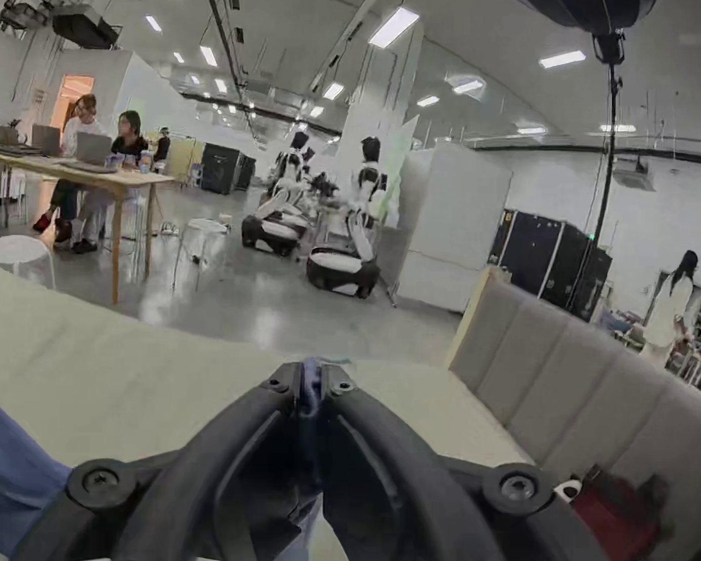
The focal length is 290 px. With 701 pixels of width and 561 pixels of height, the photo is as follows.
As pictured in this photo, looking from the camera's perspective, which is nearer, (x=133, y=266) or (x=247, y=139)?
(x=133, y=266)

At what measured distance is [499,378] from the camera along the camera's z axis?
74.2 centimetres

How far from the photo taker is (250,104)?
6.645m

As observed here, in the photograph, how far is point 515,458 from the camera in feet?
1.829

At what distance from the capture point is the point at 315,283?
2.732 metres

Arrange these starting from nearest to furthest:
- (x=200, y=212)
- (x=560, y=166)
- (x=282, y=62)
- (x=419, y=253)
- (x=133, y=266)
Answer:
(x=133, y=266)
(x=419, y=253)
(x=200, y=212)
(x=560, y=166)
(x=282, y=62)

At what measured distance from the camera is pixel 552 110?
5596 millimetres

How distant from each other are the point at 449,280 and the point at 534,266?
1.471m

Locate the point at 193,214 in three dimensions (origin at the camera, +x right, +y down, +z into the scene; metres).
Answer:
(-2.437, -0.978, 3.914)

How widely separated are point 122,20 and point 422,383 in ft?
29.022

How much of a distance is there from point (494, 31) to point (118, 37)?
27.945 feet

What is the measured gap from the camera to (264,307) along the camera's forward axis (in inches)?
80.27

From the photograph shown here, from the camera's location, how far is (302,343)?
5.769 ft

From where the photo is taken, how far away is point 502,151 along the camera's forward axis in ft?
23.083

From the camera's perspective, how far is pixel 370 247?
2.808m

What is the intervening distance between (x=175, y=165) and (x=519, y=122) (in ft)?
30.855

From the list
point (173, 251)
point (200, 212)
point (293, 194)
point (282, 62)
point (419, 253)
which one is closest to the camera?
point (173, 251)

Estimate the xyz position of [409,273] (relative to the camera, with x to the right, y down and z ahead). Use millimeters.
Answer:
(613, -65, 2953)

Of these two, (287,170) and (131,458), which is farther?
(287,170)

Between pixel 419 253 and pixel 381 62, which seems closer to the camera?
pixel 419 253

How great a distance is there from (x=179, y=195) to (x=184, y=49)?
4.340 m

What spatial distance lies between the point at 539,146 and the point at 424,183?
5.438 m

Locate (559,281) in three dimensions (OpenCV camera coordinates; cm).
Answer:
(287.9, 10.2, 332.9)
